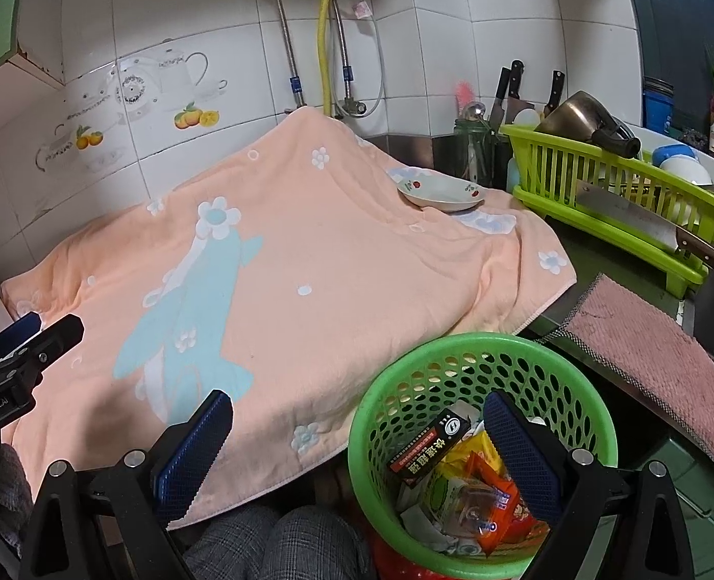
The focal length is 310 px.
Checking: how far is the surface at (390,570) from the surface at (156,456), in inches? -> 18.0 inches
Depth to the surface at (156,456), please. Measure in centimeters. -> 6.4 centimeters
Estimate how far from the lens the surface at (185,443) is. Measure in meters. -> 0.072 meters
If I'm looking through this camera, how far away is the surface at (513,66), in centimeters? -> 58.7 centimeters
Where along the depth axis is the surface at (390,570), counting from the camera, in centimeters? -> 32.1 centimeters
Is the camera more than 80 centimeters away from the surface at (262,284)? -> No
